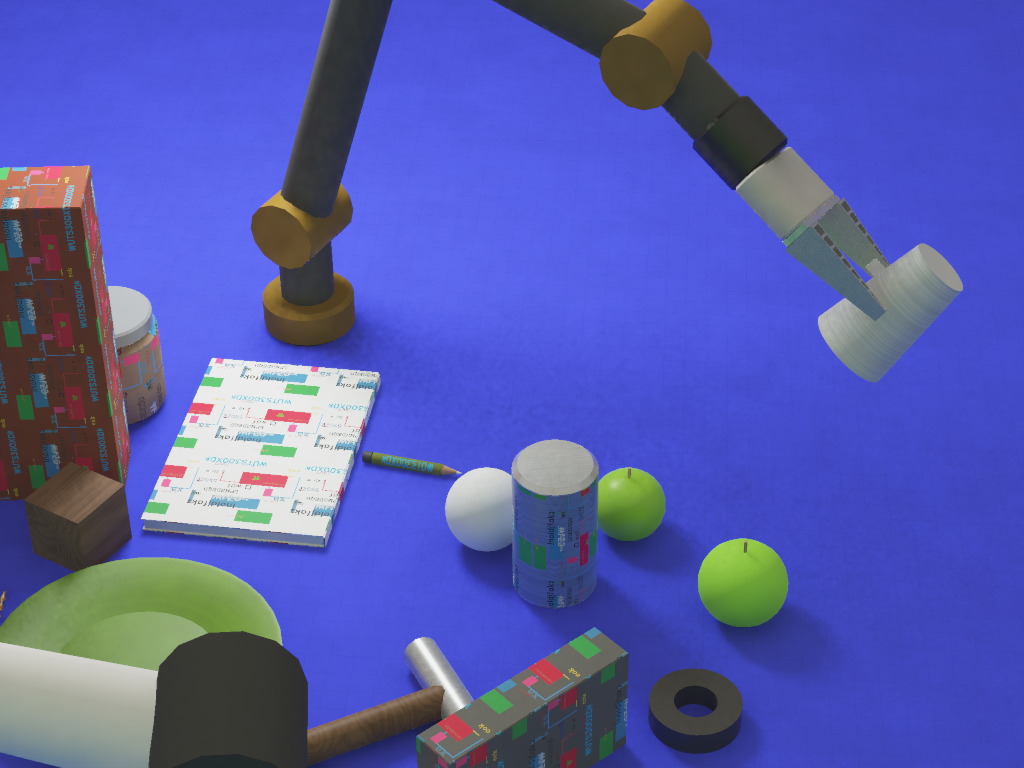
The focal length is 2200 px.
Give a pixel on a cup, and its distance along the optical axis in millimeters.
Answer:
(903,319), 1663 millimeters

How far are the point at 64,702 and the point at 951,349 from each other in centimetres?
110.3

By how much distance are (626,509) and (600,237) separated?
462mm

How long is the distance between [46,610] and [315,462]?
0.266 m

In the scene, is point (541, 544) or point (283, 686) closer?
point (283, 686)

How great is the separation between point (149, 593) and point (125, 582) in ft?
0.072

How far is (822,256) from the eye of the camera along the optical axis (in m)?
1.647

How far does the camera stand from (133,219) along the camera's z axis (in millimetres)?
2170

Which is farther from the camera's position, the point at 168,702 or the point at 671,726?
the point at 671,726

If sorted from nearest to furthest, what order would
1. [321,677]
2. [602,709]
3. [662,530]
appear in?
[602,709], [321,677], [662,530]

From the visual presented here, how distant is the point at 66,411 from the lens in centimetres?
177.2

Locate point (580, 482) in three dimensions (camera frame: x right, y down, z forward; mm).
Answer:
(51, 74, 1648)

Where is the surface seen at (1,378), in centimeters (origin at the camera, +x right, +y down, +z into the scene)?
(-40.5, -0.4, 175.0)

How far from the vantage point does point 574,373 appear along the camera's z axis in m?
1.961

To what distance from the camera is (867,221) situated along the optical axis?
2156 millimetres

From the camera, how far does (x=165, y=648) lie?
1678mm

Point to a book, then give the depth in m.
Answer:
(264, 453), 1.854 m

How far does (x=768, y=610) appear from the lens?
1668 mm

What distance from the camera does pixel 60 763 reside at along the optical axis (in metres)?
1.108
